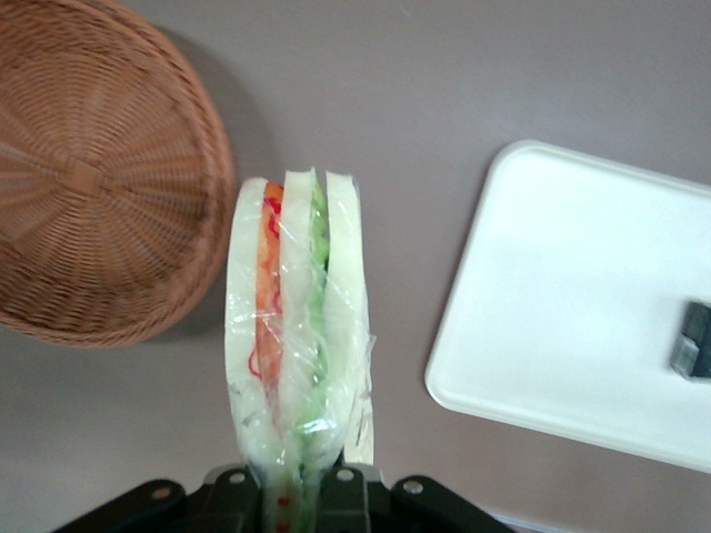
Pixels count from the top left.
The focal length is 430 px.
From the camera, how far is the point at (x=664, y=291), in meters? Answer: approx. 0.407 m
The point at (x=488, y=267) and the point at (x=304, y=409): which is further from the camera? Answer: the point at (x=488, y=267)
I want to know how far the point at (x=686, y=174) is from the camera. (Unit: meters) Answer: approx. 0.381 m
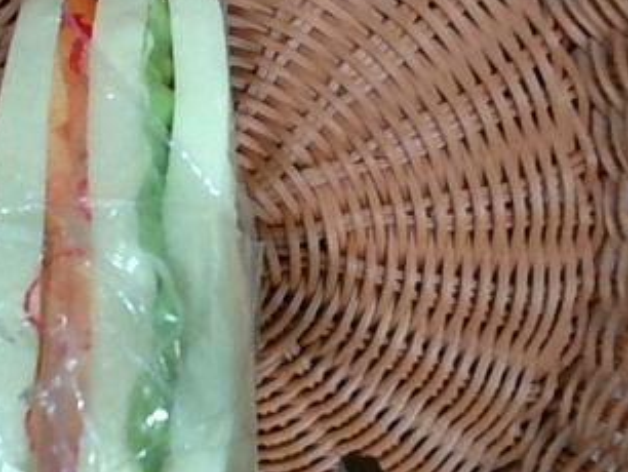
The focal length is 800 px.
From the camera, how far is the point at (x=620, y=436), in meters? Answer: approx. 0.217 m
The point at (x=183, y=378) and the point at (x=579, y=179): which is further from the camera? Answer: the point at (x=579, y=179)
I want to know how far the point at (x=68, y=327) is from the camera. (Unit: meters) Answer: approx. 0.137 m
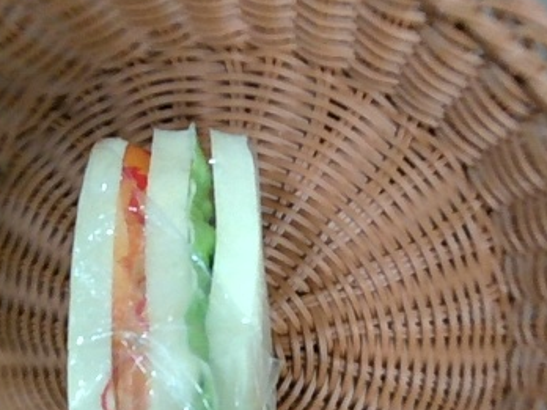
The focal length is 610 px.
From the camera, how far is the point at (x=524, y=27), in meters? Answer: approx. 0.175 m
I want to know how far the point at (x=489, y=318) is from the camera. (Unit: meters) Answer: approx. 0.221 m
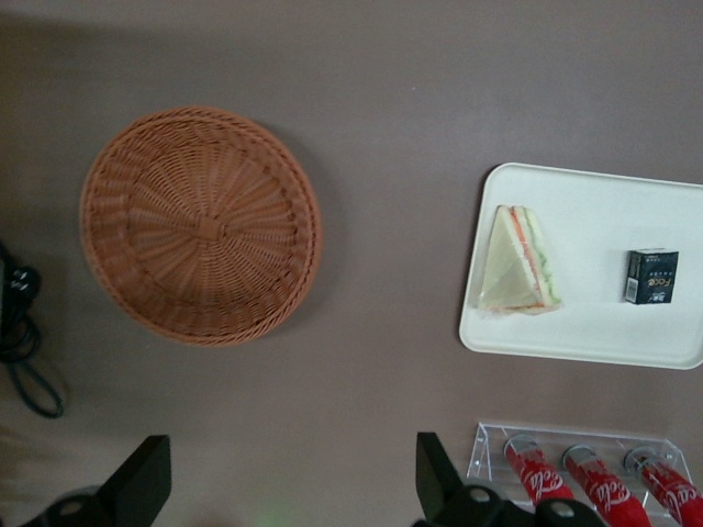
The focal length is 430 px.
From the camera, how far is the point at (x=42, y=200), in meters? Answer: approx. 0.557 m
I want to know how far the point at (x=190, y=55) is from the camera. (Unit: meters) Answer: approx. 0.520 m
